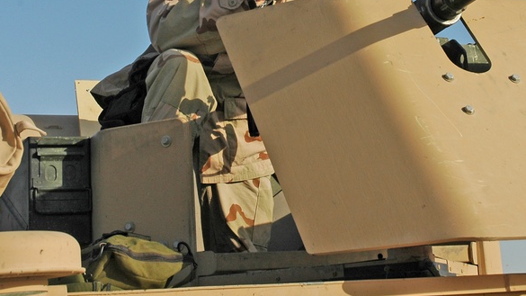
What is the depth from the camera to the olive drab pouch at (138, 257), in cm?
375.8
